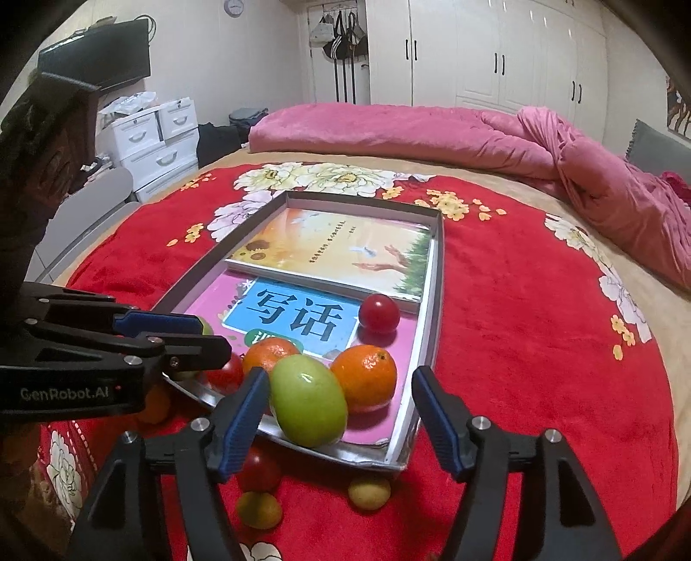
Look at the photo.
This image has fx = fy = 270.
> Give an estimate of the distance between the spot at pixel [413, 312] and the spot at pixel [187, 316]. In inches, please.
Best guess: 6.9 in.
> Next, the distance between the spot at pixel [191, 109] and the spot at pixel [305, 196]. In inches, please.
Around 57.4 in, point to point.
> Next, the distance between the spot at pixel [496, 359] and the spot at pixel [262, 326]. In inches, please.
Estimated: 7.6 in.
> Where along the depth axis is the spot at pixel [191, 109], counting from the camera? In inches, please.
The spot at pixel [191, 109] sits about 41.5 in away.
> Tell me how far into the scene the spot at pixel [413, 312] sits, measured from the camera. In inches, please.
Somewhere near 8.7 in.
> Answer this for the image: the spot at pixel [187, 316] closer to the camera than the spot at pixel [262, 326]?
yes
